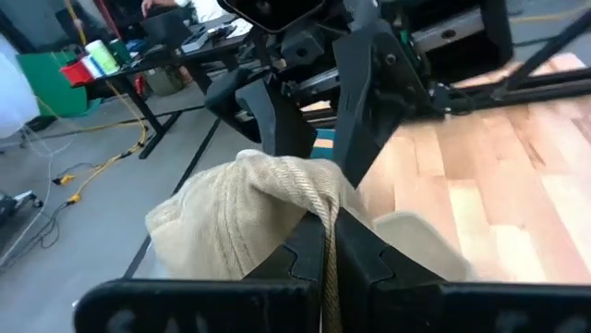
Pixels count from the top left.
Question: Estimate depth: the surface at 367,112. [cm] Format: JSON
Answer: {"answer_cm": 14.1}

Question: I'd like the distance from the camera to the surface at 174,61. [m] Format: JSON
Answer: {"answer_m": 2.111}

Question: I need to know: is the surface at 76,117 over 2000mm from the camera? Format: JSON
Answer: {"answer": true}

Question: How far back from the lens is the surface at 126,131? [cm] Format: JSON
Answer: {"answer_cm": 353.9}

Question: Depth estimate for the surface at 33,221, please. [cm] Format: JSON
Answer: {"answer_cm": 267.0}

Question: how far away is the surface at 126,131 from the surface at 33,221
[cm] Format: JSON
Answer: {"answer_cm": 130.8}

